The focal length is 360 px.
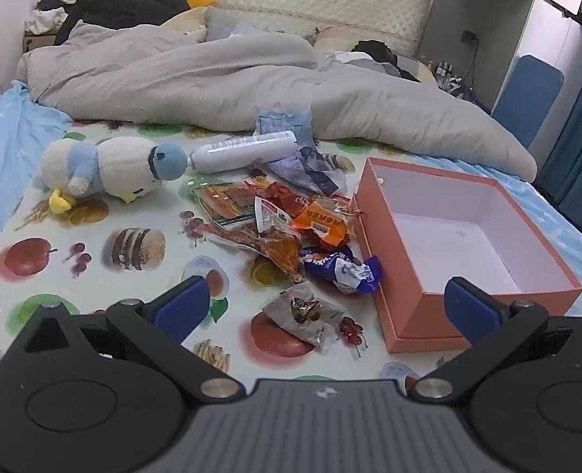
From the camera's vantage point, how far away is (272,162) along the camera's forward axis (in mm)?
747

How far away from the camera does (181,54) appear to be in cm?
82.7

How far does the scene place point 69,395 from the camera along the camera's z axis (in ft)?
0.181

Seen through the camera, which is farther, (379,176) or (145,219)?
(379,176)

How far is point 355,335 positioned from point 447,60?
2222 millimetres

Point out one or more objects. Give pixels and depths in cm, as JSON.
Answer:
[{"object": "blue-white packet", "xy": [342, 272], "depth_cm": 50.6}, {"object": "grey duvet", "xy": [241, 89], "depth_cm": 84.6}, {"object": "white bottle", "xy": [244, 149], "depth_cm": 70.9}, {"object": "blue chair", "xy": [528, 98], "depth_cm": 157.2}, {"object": "grey packet", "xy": [301, 310], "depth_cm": 46.3}]

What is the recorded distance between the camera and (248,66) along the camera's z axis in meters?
0.910

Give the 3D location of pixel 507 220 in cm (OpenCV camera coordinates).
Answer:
(43.7, -2.2, 64.4)

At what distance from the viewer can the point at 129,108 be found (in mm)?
771

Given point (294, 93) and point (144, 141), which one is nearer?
point (144, 141)

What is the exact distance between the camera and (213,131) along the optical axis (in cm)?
85.9

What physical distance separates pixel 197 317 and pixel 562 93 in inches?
104.13

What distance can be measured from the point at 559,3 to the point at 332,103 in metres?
1.797

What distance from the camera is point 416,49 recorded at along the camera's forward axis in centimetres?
196.0

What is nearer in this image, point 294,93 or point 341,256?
point 341,256

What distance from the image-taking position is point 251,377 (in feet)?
1.332

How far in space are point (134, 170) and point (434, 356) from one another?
53.9 cm

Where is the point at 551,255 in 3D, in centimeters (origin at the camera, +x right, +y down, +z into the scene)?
(44.4, 4.6, 51.0)
